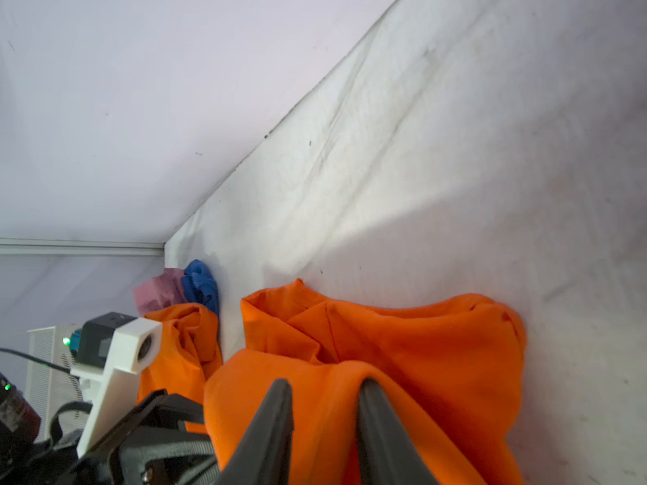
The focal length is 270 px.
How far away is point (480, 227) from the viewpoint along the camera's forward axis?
5.44 inches

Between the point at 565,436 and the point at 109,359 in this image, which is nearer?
the point at 565,436

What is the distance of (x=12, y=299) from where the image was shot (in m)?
0.554

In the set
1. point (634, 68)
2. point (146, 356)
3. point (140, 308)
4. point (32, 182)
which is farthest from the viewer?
point (140, 308)

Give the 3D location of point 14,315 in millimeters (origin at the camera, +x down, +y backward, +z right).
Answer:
(138, -552, -632)

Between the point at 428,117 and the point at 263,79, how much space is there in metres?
0.141

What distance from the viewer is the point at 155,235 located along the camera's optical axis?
2.088 feet

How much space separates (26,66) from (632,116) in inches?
13.50

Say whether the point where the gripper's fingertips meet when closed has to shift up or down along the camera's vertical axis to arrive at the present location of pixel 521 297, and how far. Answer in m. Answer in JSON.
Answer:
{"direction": "up", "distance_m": 0.025}

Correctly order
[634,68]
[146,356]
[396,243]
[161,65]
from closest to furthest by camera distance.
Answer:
[634,68] → [396,243] → [161,65] → [146,356]

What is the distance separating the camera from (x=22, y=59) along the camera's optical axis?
18.2 centimetres

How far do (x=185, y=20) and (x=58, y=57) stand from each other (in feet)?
0.319

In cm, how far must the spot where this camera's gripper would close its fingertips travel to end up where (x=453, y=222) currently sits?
10.6

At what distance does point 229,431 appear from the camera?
13.6 cm

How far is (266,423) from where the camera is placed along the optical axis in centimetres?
7.4

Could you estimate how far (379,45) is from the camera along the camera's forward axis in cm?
18.8

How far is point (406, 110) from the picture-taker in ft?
0.561

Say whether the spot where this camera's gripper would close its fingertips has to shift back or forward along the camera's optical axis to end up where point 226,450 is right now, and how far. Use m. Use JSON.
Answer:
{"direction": "forward", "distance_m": 0.030}

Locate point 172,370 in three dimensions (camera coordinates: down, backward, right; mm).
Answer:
(154, -353, -195)

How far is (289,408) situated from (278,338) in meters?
0.145

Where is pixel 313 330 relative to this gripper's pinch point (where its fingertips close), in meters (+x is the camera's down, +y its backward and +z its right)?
(0.015, -0.116, -0.007)

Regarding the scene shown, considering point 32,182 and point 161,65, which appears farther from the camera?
point 32,182

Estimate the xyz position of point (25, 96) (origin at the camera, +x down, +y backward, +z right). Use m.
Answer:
(-0.109, -0.213, -0.238)

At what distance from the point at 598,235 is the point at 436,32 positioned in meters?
0.130

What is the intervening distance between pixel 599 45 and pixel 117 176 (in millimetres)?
449

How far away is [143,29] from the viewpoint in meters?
0.172

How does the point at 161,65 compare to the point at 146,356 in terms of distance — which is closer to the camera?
the point at 161,65
